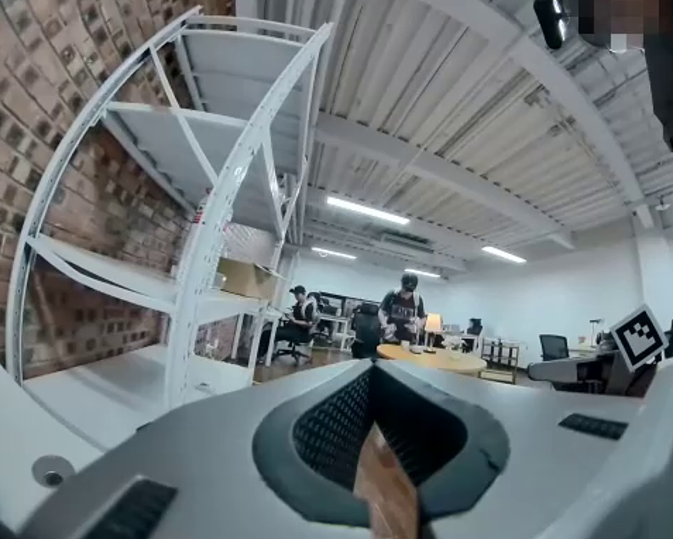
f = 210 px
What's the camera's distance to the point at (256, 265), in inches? About 35.6in
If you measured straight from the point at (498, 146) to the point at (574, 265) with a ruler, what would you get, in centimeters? About 334.8cm
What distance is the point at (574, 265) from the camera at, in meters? About 2.623m
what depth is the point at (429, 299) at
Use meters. About 5.853m
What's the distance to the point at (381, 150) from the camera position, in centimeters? About 203.1cm
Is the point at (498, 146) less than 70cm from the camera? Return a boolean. False
